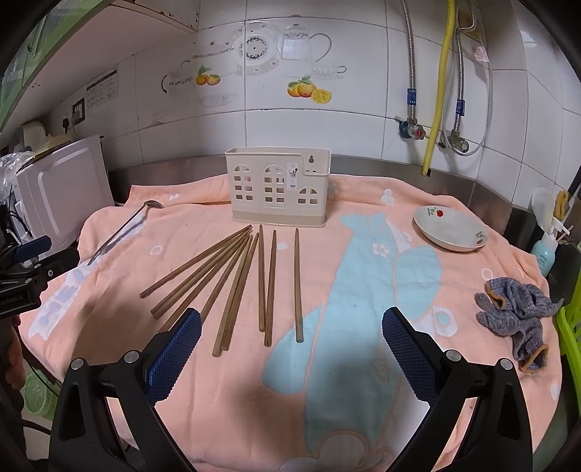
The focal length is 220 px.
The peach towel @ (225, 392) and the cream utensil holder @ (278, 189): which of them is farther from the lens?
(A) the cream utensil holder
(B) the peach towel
(A) the cream utensil holder

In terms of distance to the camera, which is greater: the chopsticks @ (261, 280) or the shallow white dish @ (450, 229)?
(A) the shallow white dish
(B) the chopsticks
(A) the shallow white dish

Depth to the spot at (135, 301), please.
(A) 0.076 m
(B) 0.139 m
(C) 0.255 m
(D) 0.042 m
(C) 0.255 m

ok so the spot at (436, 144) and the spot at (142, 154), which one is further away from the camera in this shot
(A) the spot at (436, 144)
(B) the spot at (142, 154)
(B) the spot at (142, 154)

